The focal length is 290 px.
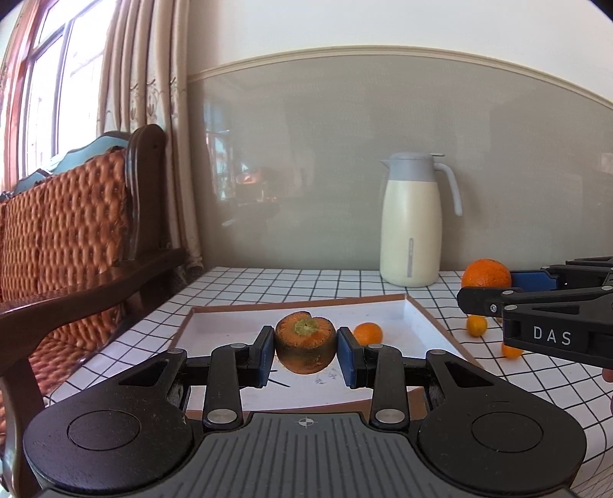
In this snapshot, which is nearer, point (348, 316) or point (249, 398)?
point (249, 398)

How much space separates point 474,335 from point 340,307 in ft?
0.700

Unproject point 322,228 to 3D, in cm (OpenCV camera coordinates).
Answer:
(4.1, -9.1, 72.0)

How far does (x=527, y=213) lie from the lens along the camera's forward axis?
59.5 centimetres

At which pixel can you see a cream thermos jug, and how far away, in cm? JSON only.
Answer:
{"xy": [412, 222], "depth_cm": 53.3}

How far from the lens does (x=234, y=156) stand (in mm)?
708

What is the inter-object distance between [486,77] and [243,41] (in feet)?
2.207

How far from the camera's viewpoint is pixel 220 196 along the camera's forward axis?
0.747 meters

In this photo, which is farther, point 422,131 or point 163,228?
point 163,228

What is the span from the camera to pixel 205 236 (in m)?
0.789

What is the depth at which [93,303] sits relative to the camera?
15.85 inches

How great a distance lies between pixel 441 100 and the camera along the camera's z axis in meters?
0.568

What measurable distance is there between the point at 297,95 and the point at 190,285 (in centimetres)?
53.6

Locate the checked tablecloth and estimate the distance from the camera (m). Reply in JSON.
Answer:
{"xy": [307, 280], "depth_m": 0.645}

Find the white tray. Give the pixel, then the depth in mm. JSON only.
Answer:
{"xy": [238, 326], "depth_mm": 419}

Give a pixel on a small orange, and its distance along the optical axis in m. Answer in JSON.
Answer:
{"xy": [368, 333], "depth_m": 0.360}

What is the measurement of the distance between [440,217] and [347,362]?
532 millimetres

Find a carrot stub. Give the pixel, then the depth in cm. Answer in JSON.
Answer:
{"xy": [305, 347], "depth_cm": 13.6}

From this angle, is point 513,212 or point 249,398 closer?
point 249,398

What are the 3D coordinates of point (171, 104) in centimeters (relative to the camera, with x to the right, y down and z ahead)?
(-36.8, -44.0, 63.8)

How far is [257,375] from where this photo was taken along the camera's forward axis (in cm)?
10.0

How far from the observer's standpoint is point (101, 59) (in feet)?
2.371
